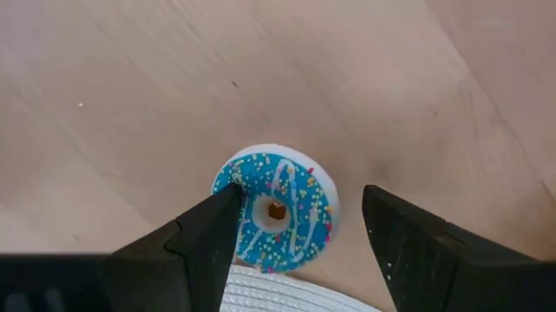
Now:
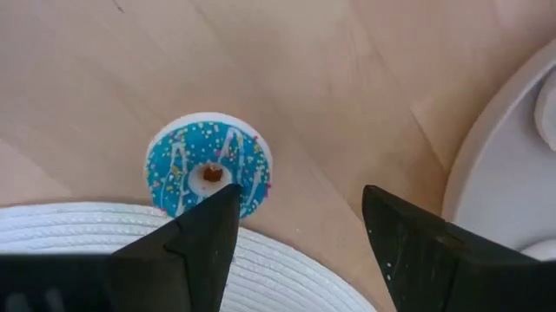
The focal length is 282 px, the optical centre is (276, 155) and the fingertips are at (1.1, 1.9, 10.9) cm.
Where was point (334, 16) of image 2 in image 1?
[449, 77]
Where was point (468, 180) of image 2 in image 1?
out of view
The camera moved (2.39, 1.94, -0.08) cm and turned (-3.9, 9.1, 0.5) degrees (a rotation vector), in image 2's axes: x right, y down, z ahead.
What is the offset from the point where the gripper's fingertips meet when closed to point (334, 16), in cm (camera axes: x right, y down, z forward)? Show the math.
Same point in image 1: (449, 77)
Lens distortion: small
With the camera's turn undone = (449, 77) rotated by (3.9, -9.1, -0.5) degrees = (394, 62)
Parallax in x = 394 - 334 = 60 px
Pixels from centre = 394 - 276 = 118 px
Depth = (focal length * move right - pixels from centre * move ahead) / parallax = (282 * 2.39 - 118 * (-0.08)) / 60 = (673.98 - (-9.44)) / 60 = 683.42 / 60 = 11.4 cm
Right of the camera = (x - centre x) * depth / focal length = (334 - 276) * 11.4 / 282 = 2.3 cm
Down from the camera = (y - centre y) * depth / focal length = (16 - 155) * 11.4 / 282 = -5.6 cm
Offset = (right, down, depth) - fingertips = (2.3, -5.6, 11.4) - (1.1, 1.9, 10.9) = (1.2, -7.5, 0.5) cm
If I closed now, would that point be between the fingertips? no
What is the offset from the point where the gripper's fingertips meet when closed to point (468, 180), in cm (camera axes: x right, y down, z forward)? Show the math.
Same point in image 1: out of view, so can't triangulate
Depth ~ 11.6 cm
Right of the camera = (x - centre x) * depth / focal length = (468 - 276) * 11.6 / 282 = 7.9 cm
Down from the camera = (y - centre y) * depth / focal length = (180 - 155) * 11.6 / 282 = 1.0 cm
Offset = (right, down, depth) - fingertips = (7.9, 1.0, 11.6) - (1.1, 1.9, 10.9) = (6.8, -0.9, 0.7) cm
If I closed now, would that point be between the fingertips? no
